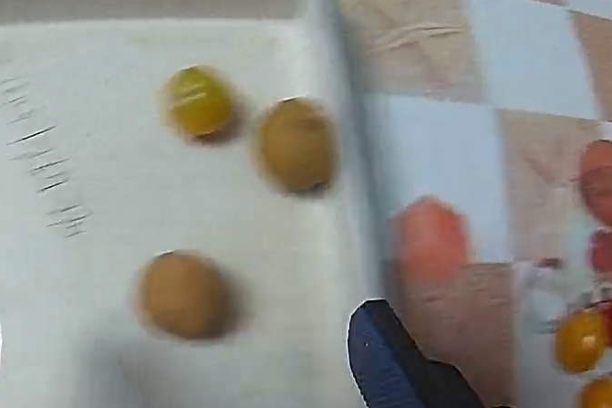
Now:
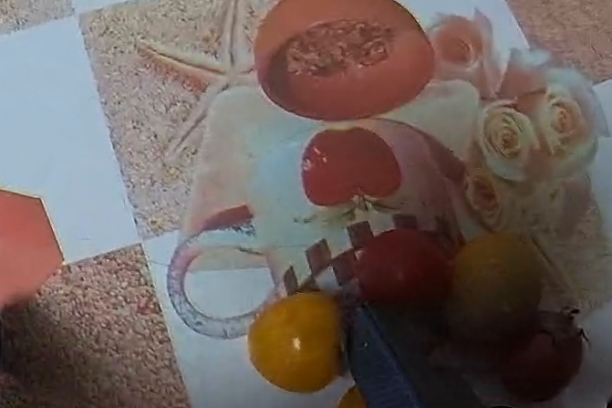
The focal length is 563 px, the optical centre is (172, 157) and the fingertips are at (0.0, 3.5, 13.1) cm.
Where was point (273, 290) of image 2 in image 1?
[564, 311]
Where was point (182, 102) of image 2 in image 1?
[539, 185]
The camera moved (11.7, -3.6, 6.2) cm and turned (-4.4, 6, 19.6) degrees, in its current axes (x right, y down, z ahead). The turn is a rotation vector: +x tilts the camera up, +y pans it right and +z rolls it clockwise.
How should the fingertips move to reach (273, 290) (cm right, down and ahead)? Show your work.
Same point in image 1: (564, 311)
Lens distortion: too large to triangulate
Estimated depth ≈ 12.7 cm
Right of the camera = (x − centre x) × depth / focal length = (273 − 172) × 12.7 / 563 = 2.3 cm
Down from the camera = (y − centre y) × depth / focal length = (290 − 157) × 12.7 / 563 = 3.0 cm
Offset = (right, down, depth) − fingertips = (2.3, 3.0, 12.7) − (0.0, 3.5, 13.1) = (2.3, -0.5, -0.4) cm
Would closing now pinch that exact spot? maybe
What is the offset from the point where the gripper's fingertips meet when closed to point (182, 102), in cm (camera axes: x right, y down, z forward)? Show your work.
Same point in image 1: (539, 185)
Lens distortion: too large to triangulate
Estimated depth ≈ 14.0 cm
Right of the camera = (x − centre x) × depth / focal length = (182 − 172) × 14.0 / 563 = 0.2 cm
Down from the camera = (y − centre y) × depth / focal length = (102 − 157) × 14.0 / 563 = -1.4 cm
Offset = (right, down, depth) − fingertips = (0.2, -1.4, 14.0) − (0.0, 3.5, 13.1) = (0.2, -4.9, 0.9) cm
Would closing now pinch that exact spot? no
